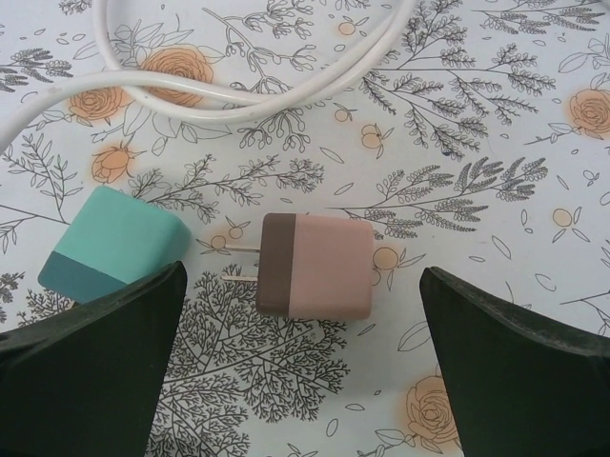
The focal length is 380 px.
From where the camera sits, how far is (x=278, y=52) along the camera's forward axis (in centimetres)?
20.2

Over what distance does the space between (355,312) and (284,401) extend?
5.1 centimetres

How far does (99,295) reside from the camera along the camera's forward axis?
0.14 m

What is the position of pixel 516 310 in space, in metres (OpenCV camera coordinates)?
(0.055, 0.022, 0.097)

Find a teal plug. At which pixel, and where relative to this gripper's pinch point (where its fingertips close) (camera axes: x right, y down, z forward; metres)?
(114, 243), offset (-0.073, -0.013, -0.004)

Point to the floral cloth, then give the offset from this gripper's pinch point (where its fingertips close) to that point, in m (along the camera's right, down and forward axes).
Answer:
[496, 190], offset (0.095, -0.037, 0.034)

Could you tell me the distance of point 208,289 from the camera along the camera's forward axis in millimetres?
168

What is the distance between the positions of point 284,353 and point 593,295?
0.14 meters

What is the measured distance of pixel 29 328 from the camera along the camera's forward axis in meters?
0.08

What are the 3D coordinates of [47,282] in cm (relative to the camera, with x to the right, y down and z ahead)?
(-10.0, 2.1, 14.2)

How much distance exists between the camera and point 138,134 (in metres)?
0.19

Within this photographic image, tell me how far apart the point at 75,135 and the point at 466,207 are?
0.20 metres

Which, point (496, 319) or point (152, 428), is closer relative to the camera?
point (496, 319)

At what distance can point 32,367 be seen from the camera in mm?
68

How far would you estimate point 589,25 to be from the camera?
0.691 feet

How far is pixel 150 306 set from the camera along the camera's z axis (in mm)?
117

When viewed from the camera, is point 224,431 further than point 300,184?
No

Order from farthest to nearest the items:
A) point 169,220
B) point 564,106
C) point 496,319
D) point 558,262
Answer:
point 564,106, point 558,262, point 169,220, point 496,319

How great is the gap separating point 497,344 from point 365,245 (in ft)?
0.22
